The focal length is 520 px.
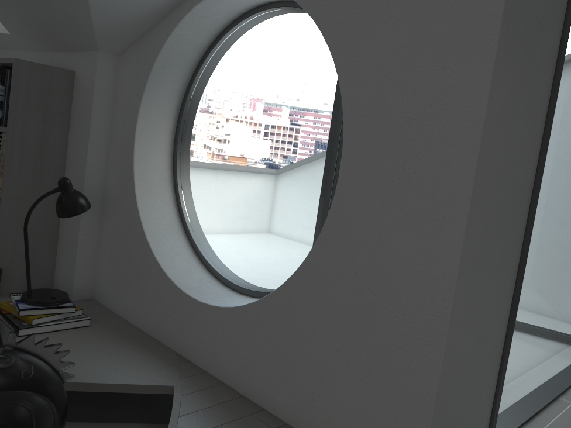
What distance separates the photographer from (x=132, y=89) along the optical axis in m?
2.92

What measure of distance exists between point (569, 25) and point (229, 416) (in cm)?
195

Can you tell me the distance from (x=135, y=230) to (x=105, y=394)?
96 centimetres

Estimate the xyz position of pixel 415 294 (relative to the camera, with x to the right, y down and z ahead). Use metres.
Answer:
(0.42, 0.26, 1.69)

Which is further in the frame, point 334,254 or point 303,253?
point 303,253

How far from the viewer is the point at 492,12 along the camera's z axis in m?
1.51

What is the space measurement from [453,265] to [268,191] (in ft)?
68.3

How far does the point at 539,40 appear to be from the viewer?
5.66 ft

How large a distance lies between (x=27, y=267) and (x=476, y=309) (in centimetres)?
215

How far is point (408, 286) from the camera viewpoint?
1702 millimetres

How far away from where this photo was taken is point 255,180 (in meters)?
22.1

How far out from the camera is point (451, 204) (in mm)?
1600

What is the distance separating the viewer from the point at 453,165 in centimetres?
160

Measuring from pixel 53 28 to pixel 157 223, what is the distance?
4.26 ft

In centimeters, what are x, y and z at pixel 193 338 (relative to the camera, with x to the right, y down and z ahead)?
(-44, 59, 250)

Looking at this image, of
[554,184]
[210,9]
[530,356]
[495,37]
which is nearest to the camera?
[495,37]

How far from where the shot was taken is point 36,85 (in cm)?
298

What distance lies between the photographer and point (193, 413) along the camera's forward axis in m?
2.04

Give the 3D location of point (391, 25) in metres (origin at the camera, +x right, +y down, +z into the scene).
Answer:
(0.36, -0.64, 1.75)

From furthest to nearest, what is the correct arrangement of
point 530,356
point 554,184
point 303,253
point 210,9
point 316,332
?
1. point 554,184
2. point 303,253
3. point 530,356
4. point 210,9
5. point 316,332

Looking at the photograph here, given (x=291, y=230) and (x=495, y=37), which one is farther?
(x=291, y=230)

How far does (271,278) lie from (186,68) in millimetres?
17843

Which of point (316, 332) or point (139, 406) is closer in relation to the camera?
point (316, 332)
